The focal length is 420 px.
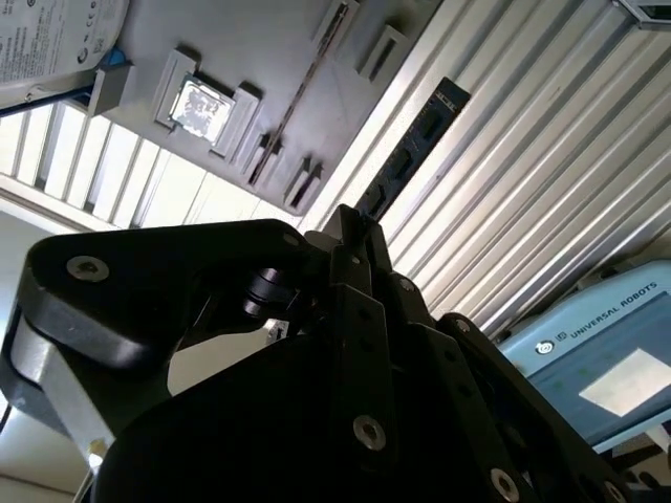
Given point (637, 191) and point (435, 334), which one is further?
point (637, 191)

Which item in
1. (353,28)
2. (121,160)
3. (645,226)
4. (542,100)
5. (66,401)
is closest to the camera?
(66,401)

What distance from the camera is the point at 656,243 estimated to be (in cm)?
36.5

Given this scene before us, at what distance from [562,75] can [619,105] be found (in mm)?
51

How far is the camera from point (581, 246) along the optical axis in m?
0.365

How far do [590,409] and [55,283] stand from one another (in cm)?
50.7

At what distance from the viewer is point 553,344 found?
37.5cm

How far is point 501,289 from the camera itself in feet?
1.279

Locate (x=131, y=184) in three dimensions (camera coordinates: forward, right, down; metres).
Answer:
(0.339, -0.166, -0.054)

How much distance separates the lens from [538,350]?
37.8 cm

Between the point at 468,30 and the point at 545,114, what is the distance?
8.7 centimetres

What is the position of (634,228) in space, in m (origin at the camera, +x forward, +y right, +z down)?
(0.356, 0.260, -0.019)

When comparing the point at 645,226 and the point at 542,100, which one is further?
the point at 645,226

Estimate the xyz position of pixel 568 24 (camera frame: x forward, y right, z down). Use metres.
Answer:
(0.275, 0.157, -0.151)

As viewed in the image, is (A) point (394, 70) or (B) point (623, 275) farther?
(B) point (623, 275)

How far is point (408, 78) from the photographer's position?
0.293 meters

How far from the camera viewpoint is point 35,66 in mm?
207

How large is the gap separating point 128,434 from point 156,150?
1.005 feet

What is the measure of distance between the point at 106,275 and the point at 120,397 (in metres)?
0.021

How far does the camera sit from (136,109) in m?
0.299

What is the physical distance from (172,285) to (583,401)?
1.555ft

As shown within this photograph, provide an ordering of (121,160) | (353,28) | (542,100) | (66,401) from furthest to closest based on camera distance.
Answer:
(121,160), (542,100), (353,28), (66,401)

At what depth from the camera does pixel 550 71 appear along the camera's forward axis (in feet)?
0.953
